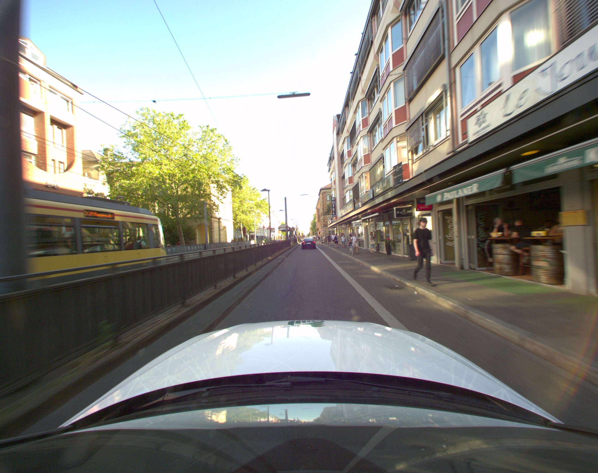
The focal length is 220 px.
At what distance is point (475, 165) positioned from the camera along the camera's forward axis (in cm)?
587

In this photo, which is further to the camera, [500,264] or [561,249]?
[500,264]

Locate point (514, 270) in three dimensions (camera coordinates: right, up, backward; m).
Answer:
(6.03, -0.99, -6.38)

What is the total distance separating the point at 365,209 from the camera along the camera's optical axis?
1700 cm

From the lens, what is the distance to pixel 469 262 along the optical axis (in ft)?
25.1

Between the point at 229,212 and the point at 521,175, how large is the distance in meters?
55.7

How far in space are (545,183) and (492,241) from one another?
7.75 ft

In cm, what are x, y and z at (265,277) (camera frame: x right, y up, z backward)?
(-141, -156, -833)

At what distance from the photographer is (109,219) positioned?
9.10 metres

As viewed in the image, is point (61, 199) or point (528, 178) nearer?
point (528, 178)

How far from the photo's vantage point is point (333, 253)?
20.1 metres

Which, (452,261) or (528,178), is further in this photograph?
(452,261)

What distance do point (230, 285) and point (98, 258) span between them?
630 centimetres

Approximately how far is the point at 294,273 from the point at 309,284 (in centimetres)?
228

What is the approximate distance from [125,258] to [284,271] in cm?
689

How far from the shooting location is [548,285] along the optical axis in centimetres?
514

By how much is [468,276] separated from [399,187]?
4.91 metres

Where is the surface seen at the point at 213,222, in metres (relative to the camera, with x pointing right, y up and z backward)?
(-18.12, 2.43, -45.34)

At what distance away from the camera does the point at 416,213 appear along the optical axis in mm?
11116

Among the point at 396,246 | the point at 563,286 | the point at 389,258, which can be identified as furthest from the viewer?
the point at 396,246

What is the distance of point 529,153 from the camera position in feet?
16.5

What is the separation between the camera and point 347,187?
1014 inches

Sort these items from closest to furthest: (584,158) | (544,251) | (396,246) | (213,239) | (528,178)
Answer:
(584,158) → (528,178) → (544,251) → (396,246) → (213,239)
